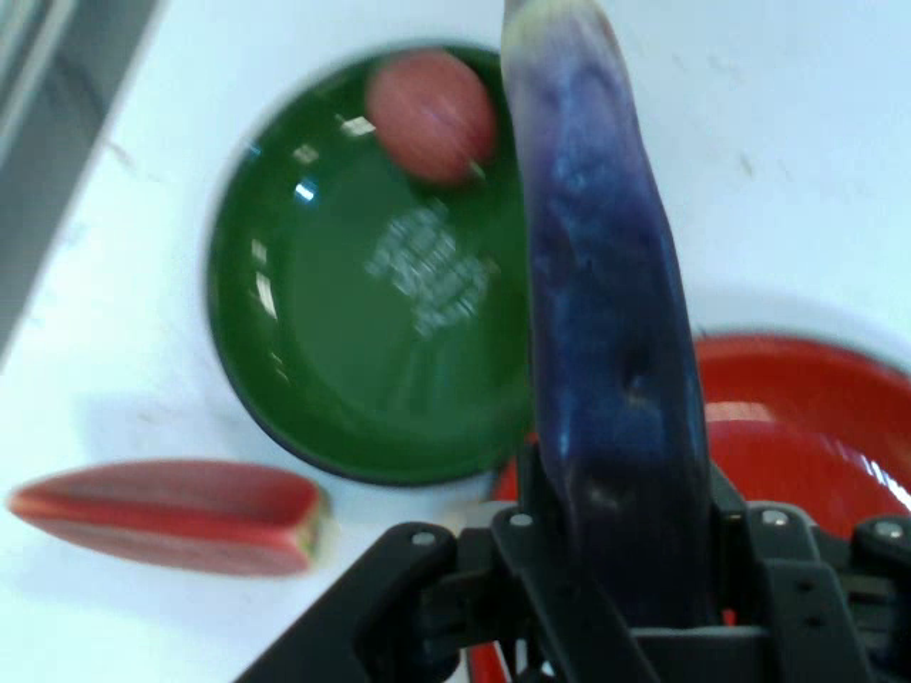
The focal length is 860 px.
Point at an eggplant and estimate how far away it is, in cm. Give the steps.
Position in the image: (608, 327)
Opposite edges: (532, 320), (685, 305)
Span in pixels = sqrt((685 - 532)**2 + (320 - 305)**2) = 154 px
True span ~ 2.8 cm
Depth = focal length * true span / span in pixels = 860 * 2.8 / 154 = 15.6 cm
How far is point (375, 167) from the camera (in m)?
0.467
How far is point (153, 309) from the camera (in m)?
0.488
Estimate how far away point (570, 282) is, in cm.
15.5
